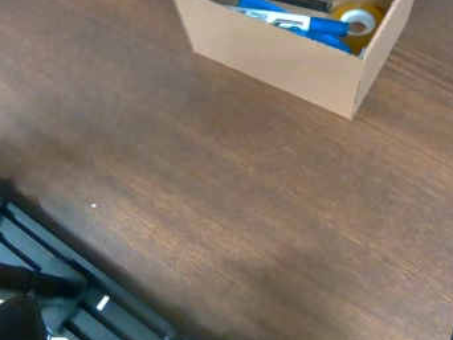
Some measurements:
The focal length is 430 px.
Query: Right or left: which way to slide the gripper toward the yellow tape roll seen at (x=362, y=15)?
Result: right
Query: Right or left: which way to slide the gripper toward the box seen at (x=314, y=72)?
Result: right
Query: Is it an upward or downward move in the gripper's image to point at the yellow tape roll seen at (x=362, y=15)?
Result: up
Query: Can you tell how far the box seen at (x=314, y=72) is from the camera, in centimetres? Just the number.
Result: 38.3
Query: The yellow tape roll seen at (x=362, y=15) — how far ahead of the fingertips along the approach axis, in centimetres? Just the number.
Result: 40.4
